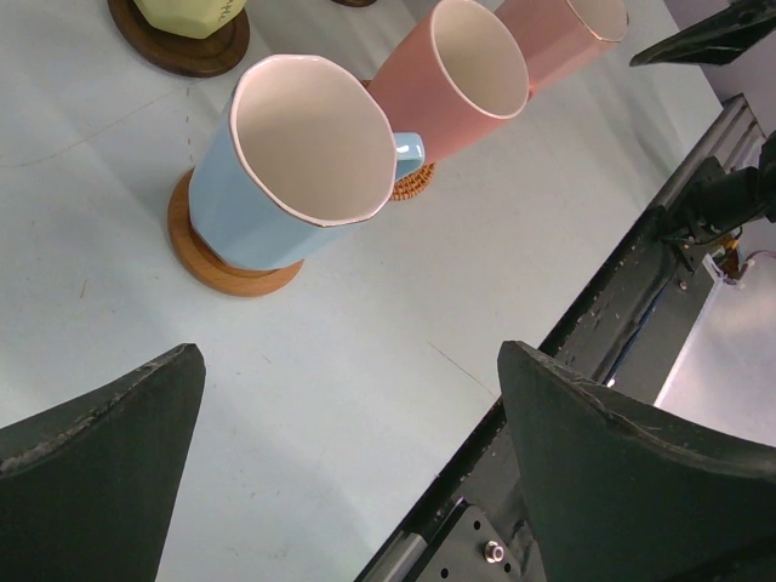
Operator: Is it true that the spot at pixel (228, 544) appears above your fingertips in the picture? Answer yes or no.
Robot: No.
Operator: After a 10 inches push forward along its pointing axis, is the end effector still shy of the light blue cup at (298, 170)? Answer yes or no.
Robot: no
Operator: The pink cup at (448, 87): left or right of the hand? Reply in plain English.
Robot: Right for the pink cup at (448, 87).
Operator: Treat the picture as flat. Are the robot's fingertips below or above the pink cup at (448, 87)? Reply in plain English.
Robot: In the picture, the robot's fingertips are below the pink cup at (448, 87).
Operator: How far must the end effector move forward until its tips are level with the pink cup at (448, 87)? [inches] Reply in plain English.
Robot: 7.7 inches from the fingertips.
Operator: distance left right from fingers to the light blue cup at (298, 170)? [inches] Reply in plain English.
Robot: Just about 1.1 inches left.
